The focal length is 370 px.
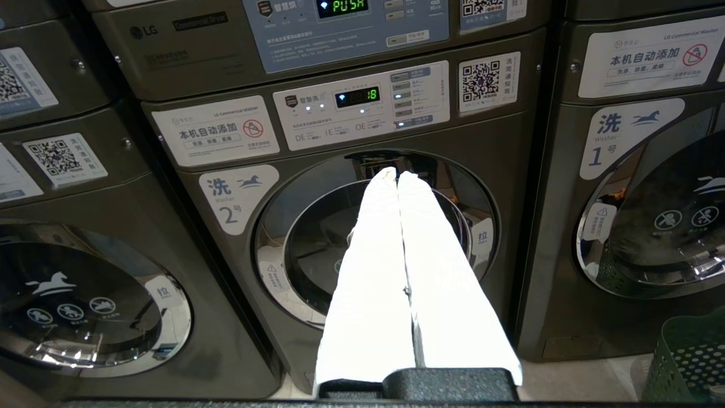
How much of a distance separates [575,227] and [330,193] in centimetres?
53.5

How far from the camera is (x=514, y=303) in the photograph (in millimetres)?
1060

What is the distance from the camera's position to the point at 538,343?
1072 mm

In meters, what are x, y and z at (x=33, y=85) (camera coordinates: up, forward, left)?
(0.185, 0.561, 0.499)

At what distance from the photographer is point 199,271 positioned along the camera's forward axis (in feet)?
2.79

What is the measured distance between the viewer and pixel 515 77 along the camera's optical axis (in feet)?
2.01

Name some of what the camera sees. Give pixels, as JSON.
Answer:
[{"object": "basket", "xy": [687, 363]}]

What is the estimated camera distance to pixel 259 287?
2.818 ft

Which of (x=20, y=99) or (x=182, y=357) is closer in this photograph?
(x=20, y=99)

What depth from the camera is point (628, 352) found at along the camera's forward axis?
3.579ft

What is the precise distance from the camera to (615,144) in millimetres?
671

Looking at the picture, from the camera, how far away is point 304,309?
89.6 cm

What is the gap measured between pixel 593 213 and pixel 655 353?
0.43 metres

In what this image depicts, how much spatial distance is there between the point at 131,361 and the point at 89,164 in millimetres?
603

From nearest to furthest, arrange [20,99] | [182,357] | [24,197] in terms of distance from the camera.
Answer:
[20,99]
[24,197]
[182,357]

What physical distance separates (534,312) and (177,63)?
1003 millimetres

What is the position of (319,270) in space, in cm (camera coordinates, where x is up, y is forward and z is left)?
(-14.5, 85.0, 9.8)

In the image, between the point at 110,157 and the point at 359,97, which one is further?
the point at 110,157
